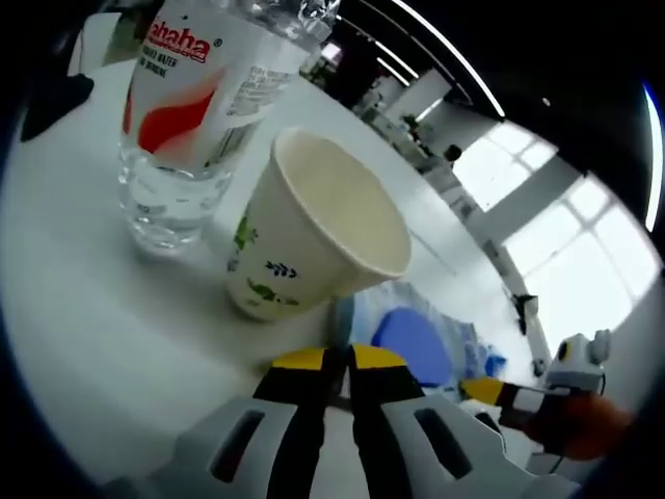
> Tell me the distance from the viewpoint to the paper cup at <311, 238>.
5.9 centimeters
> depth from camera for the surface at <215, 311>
9.7 centimeters
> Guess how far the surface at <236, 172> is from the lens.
16.1 centimeters
